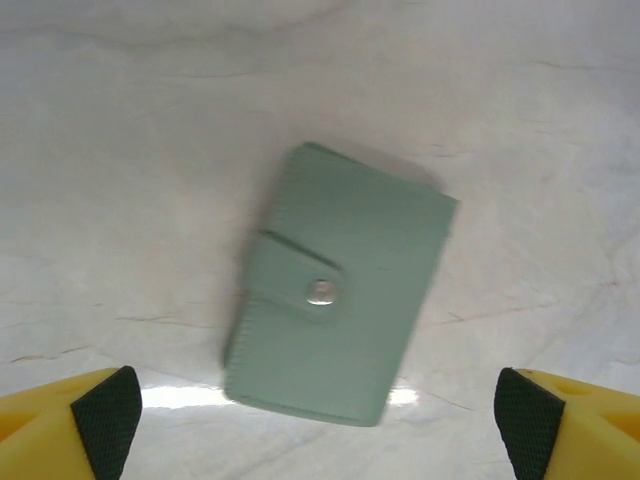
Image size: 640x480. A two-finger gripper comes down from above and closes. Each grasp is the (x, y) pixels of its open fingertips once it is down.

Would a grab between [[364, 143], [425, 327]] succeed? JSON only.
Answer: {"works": true}

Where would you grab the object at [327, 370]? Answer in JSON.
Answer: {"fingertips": [[243, 232], [421, 314]]}

